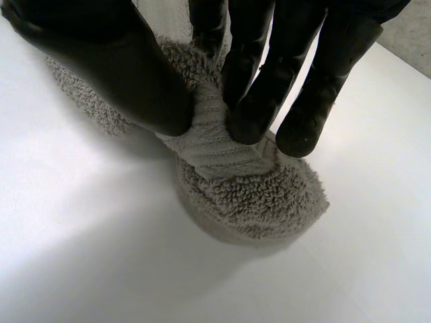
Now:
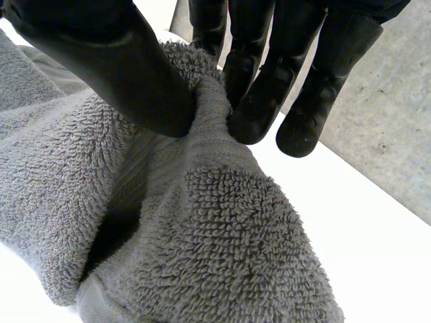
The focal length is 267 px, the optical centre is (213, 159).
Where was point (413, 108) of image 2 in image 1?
out of view
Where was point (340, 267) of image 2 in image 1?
[396, 154]
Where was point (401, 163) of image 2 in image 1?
out of view
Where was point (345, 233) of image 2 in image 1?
[400, 122]
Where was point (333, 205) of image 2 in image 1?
[384, 95]
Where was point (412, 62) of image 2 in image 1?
out of view
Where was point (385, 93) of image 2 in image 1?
out of view
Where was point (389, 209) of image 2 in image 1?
out of view
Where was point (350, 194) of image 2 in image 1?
[403, 85]
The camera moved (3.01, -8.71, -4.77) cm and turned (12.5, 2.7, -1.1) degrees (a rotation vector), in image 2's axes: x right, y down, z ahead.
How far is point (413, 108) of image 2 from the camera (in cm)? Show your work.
Same point in image 1: out of view, so can't triangulate
Depth ≈ 52.2 cm
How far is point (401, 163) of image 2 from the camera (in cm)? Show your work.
Same point in image 1: out of view, so can't triangulate
Depth ≈ 55.3 cm
